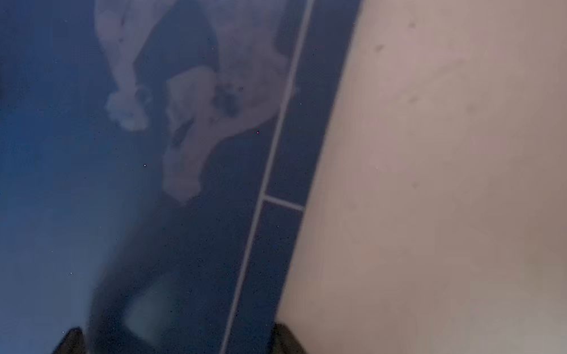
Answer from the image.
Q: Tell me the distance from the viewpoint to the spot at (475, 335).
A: 102 mm
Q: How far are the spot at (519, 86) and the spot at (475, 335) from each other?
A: 51 mm
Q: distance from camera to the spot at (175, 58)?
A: 88 mm
